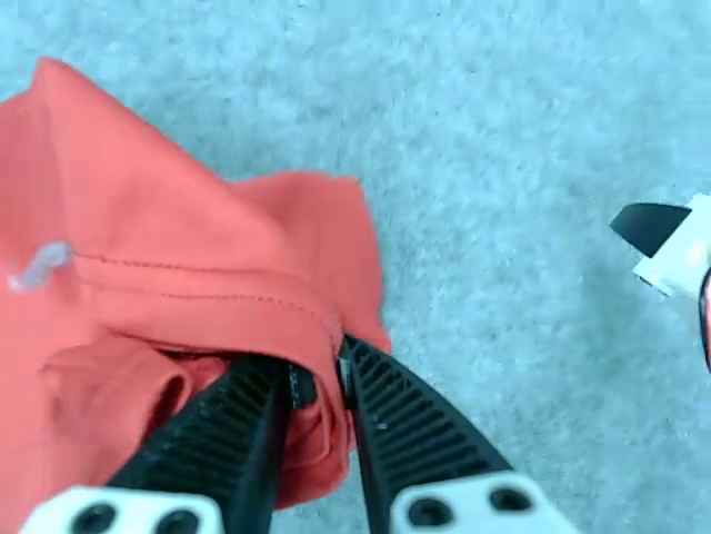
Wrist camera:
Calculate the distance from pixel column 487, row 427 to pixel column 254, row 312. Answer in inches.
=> The distance separating pixel column 487, row 427 and pixel column 254, row 312 is roughly 6.1 inches.
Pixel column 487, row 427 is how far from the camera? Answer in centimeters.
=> From the viewpoint of this photo, pixel column 487, row 427 is 23.6 centimeters away.
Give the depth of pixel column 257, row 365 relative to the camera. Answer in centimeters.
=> In this image, the depth of pixel column 257, row 365 is roughly 11.5 centimeters.
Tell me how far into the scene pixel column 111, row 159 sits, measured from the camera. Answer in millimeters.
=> The estimated depth of pixel column 111, row 159 from the camera is 132 millimeters.
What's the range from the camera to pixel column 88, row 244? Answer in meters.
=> The depth of pixel column 88, row 244 is 0.135 meters.
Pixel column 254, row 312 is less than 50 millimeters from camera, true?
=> No.
